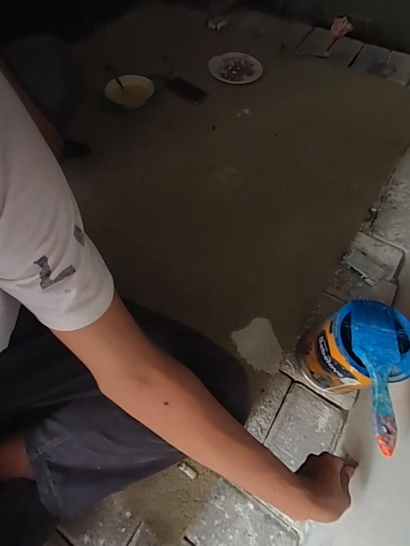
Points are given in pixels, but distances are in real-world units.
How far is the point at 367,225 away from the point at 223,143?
514mm

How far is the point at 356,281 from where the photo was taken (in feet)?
2.267

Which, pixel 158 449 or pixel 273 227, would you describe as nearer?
pixel 158 449

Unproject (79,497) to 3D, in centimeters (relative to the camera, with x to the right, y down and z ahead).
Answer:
(-17.6, 31.1, 37.7)

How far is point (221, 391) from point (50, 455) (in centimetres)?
26.8

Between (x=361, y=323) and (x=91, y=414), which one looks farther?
(x=361, y=323)

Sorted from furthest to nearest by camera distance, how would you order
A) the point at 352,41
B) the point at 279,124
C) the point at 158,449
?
the point at 352,41 → the point at 279,124 → the point at 158,449

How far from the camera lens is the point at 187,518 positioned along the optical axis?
45.7 cm

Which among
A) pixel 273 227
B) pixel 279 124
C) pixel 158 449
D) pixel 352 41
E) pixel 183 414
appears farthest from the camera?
pixel 352 41

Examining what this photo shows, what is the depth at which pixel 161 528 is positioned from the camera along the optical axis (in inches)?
17.75

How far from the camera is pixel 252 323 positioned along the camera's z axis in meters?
0.622

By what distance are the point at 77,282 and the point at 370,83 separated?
1341mm

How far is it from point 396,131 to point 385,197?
0.280 meters

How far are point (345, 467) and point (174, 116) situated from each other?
103.2cm

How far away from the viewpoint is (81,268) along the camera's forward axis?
20.5cm

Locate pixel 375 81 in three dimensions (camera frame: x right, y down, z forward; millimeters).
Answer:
(634, -729, 1139)

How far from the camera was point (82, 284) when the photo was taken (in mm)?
209

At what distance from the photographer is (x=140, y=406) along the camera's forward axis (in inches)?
11.77

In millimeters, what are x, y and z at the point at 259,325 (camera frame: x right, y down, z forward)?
(112, 113, 623)

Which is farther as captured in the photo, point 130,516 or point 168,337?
point 130,516

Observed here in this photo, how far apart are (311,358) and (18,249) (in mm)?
512

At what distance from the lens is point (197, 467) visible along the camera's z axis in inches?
19.21

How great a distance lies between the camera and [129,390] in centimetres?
28.5
